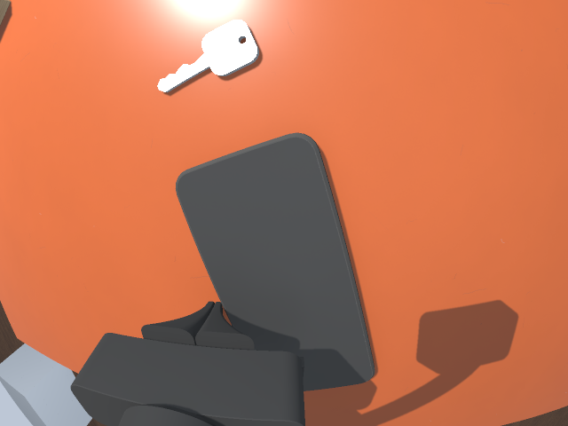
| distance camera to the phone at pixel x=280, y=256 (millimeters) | 143 |
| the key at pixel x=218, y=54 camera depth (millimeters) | 124 |
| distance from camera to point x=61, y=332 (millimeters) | 218 |
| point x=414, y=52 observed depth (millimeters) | 113 |
